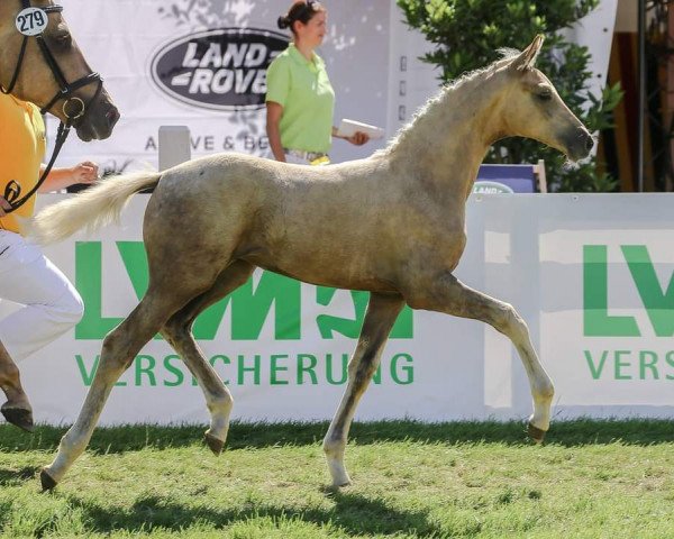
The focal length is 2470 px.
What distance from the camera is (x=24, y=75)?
11000 millimetres

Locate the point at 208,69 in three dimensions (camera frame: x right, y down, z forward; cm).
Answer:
(-114, -178, 2200)

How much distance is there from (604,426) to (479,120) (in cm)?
351

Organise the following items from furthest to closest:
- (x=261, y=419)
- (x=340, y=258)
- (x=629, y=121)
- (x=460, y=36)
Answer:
(x=629, y=121)
(x=460, y=36)
(x=261, y=419)
(x=340, y=258)

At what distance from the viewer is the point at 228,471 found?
12.2m

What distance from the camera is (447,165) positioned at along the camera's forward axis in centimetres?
1126

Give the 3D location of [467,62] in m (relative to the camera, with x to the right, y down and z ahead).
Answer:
(1.06, -1.68, 20.03)

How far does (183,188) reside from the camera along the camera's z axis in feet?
35.8

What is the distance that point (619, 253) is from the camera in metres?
15.0

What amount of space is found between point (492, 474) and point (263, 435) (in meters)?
2.17

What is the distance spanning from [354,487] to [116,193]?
1.76 meters

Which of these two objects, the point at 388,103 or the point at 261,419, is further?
the point at 388,103

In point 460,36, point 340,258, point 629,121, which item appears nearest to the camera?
point 340,258

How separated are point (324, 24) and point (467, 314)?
5.71 m

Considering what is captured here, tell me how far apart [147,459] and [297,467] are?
0.80m

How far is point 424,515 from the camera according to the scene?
10.4 meters

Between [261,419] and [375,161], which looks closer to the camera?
[375,161]

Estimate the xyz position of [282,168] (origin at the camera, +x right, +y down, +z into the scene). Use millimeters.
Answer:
(-247, -456, 11203)

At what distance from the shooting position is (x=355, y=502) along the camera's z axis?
1088 centimetres

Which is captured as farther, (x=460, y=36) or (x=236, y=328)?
(x=460, y=36)

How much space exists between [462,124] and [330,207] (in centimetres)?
81

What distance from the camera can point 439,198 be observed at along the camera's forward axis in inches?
437

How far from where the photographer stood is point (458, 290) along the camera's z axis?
1080 centimetres
